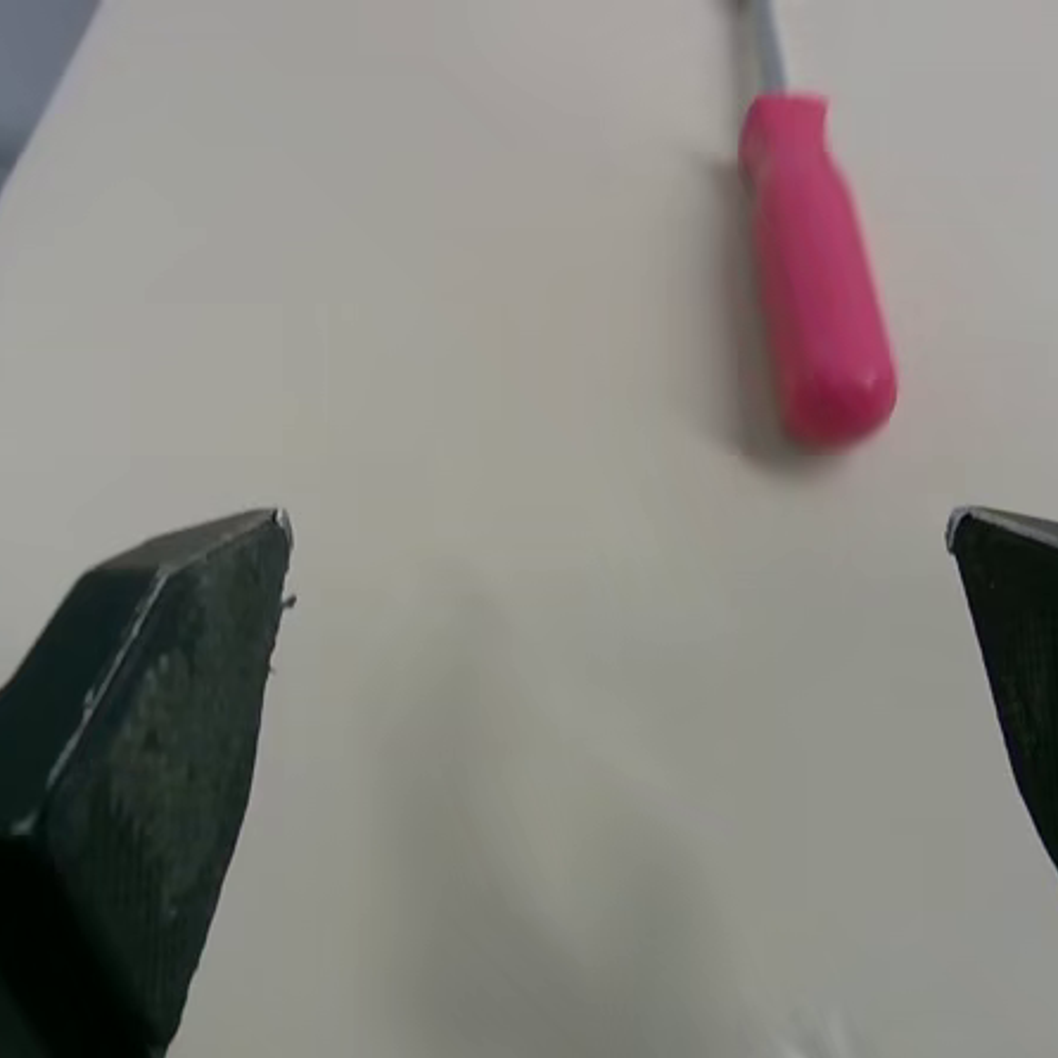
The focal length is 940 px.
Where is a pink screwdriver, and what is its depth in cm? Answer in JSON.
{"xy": [831, 354], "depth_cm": 16.5}
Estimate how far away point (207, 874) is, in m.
0.074
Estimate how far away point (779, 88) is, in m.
0.226
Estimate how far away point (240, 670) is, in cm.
8.3
